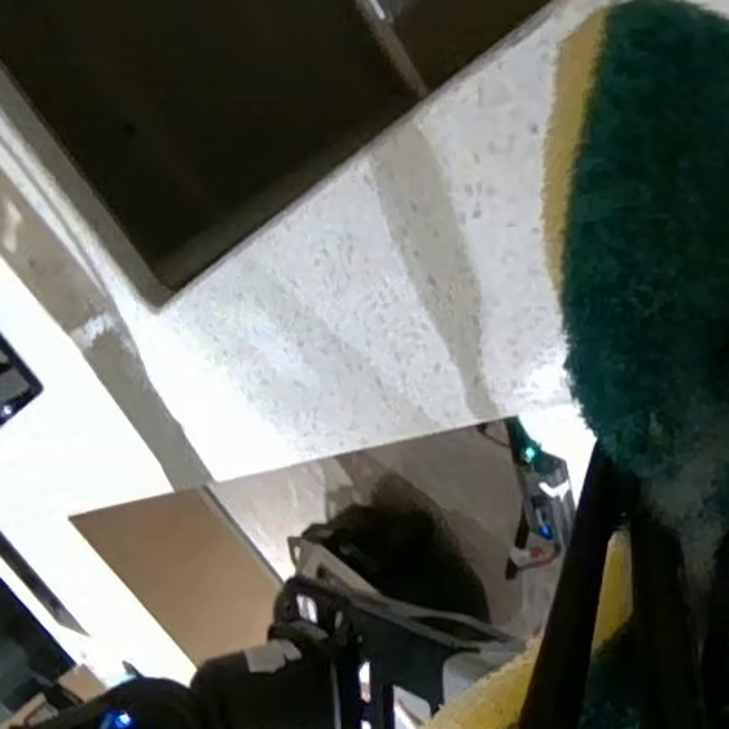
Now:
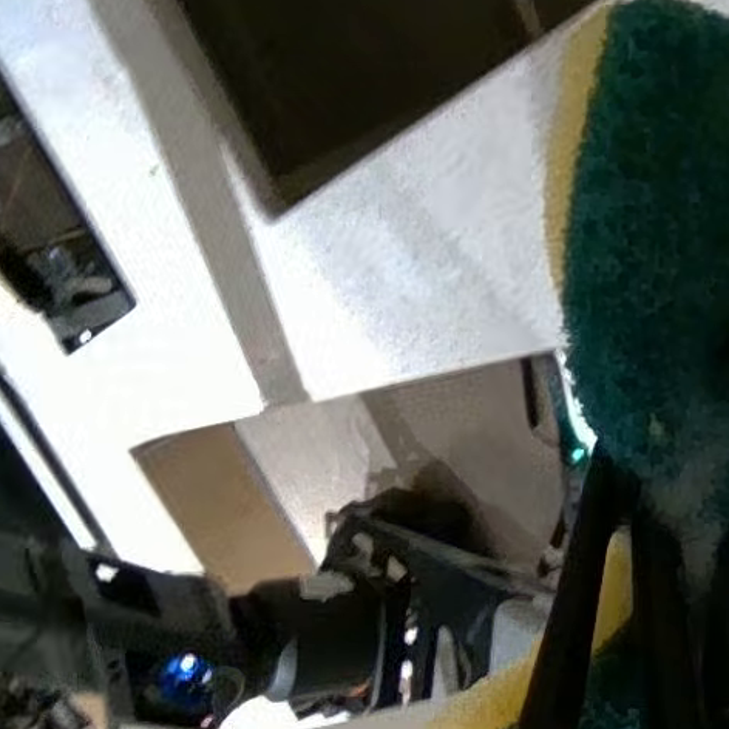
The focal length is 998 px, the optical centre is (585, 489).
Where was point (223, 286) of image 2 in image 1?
[121, 371]
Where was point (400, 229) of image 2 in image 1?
[280, 318]
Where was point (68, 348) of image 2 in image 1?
out of view
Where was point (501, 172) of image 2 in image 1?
[365, 264]
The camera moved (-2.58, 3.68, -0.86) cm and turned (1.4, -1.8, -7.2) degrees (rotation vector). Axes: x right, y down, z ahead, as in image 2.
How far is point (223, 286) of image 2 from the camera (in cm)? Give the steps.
In image 1: (121, 371)
Lens distortion: small
Corrected for the turn = (121, 371) rotated by (-1.4, 1.8, 7.2) degrees = (176, 343)
Shift in y = 343 − 286 = 57 px
Pixels from centre = 343 − 489 = -146 px
Depth = (focal length × move down − pixels from centre × move ahead) / shift = (998 × 3.68 − (-146) × (-0.86)) / 57 = (3672.64 − 125.56) / 57 = 3547.08 / 57 = 62.2 cm
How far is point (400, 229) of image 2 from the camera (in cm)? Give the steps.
In image 1: (280, 318)
Lens distortion: small
Corrected for the turn = (280, 318) rotated by (-1.4, 1.8, 7.2) degrees = (337, 310)
Shift in y = 310 − 229 = 81 px
Pixels from centre = 310 − 489 = -179 px
Depth = (focal length × move down − pixels from centre × move ahead) / shift = (998 × 3.68 − (-179) × (-0.86)) / 81 = (3672.64 − 153.94) / 81 = 3518.7 / 81 = 43.4 cm
